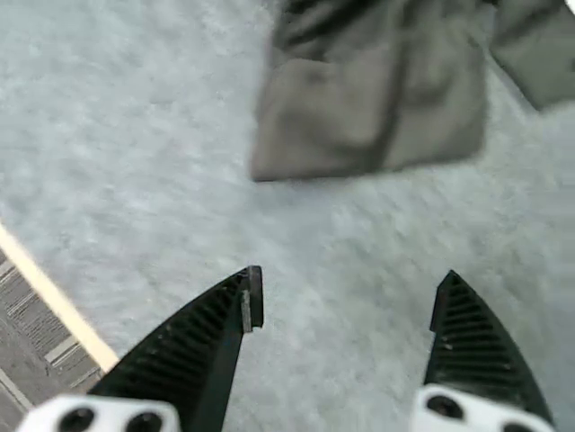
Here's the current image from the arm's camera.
Work out how far the dark grey-green shirt @ (376, 90) is from the camera's viewpoint. [cm]

17cm

Find the depth of pixel (518, 30). [cm]

16cm

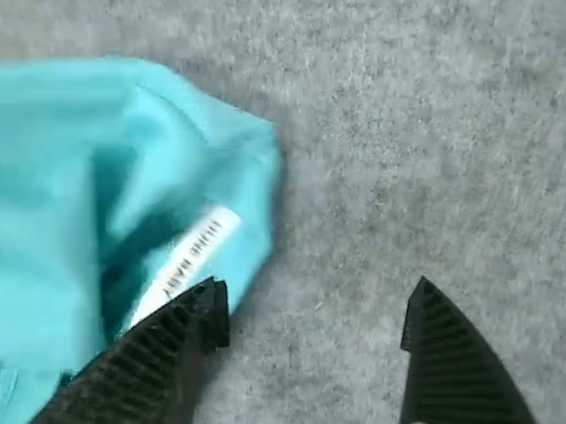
Work out how far pixel (287, 175) is from the camera's viewpoint. [cm]

17cm

Find the depth of the tag @ (186, 264). [cm]

14cm

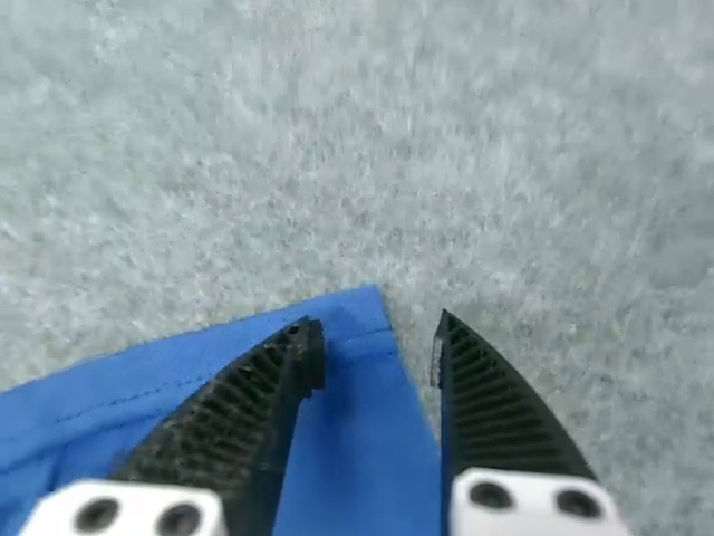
Work out how far the blue shirt @ (357, 424) is from the camera's viewpoint. [cm]

12cm

Find the depth of pixel (571, 275). [cm]

13cm

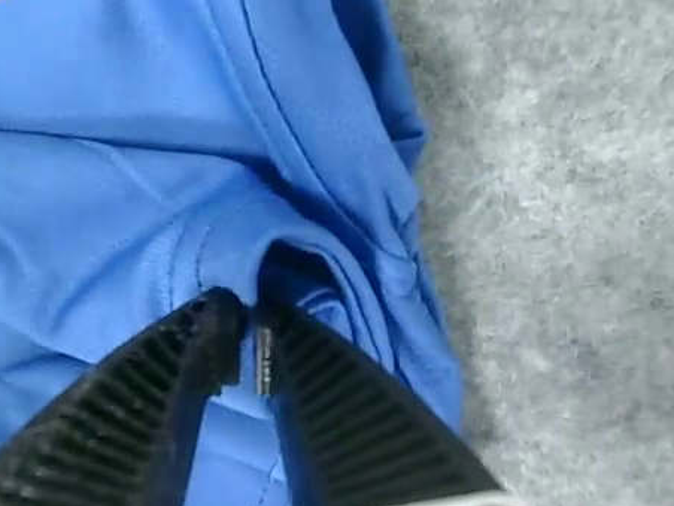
Work out how far pixel (20, 145) is from the camera's viewpoint. [cm]

14cm

Find the depth of the blue shirt @ (41, 138). [cm]

14cm

